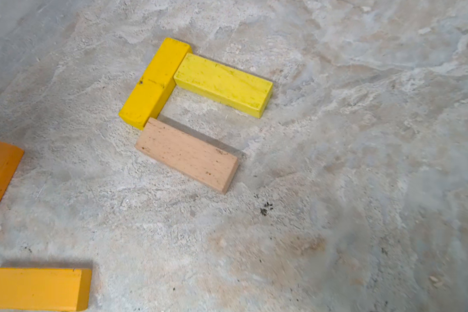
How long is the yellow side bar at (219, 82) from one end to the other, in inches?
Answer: 3.6 in.
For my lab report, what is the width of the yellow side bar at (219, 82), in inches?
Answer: 1.3 in.
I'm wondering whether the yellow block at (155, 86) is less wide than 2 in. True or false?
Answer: True.
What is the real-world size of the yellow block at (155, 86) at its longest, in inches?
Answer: 3.7 in.
